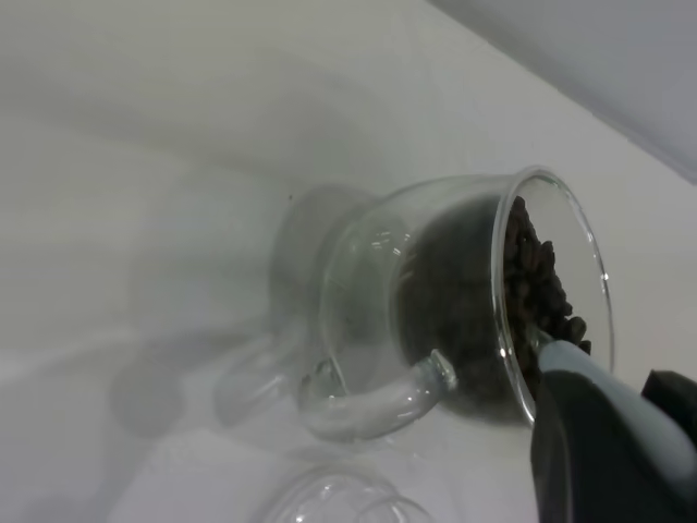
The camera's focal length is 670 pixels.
- In this picture, how far from the camera is the coffee cup @ column 436, row 316, in inches?
- The camera is 8.1 inches from the coffee cup @ column 436, row 316.
- What depth would a depth sensor at the camera report for the beans @ column 540, row 278, in inches?
- That's 8.8 inches.
- The surface at column 75, row 19 and the surface at column 439, row 81: which one is nearer to the camera?
- The closer one is the surface at column 75, row 19.
